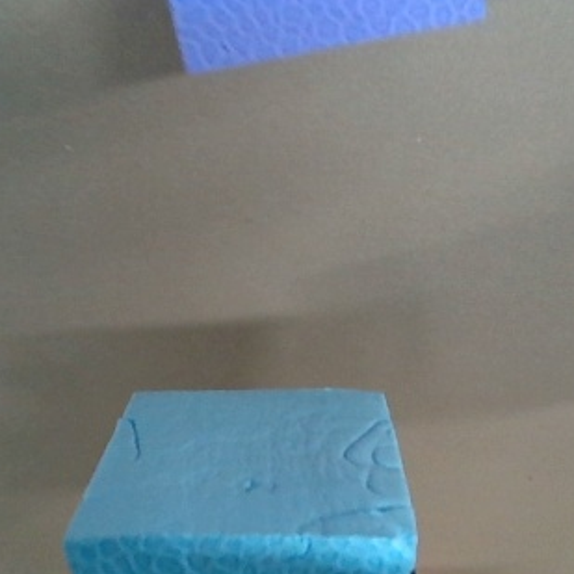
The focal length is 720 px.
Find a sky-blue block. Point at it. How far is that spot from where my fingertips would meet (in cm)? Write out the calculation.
Where the fingertips would meet: at (254, 558), depth ~ 16.4 cm
Sky-blue block: at (242, 535), depth ~ 11.5 cm
Ahead = object depth - fingertip depth = 11.5 - 16.4 = -4.9 cm
Right of the fingertips ~ 0.1 cm
Down from the fingertips ~ -2.1 cm
Distance = sqrt(ahead**2 + right**2 + down**2) = sqrt((-4.9)**2 + 0.1**2 + (-2.1)**2) = 5.3 cm
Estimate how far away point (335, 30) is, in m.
0.138
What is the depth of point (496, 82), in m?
0.202
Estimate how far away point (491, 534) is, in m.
0.283
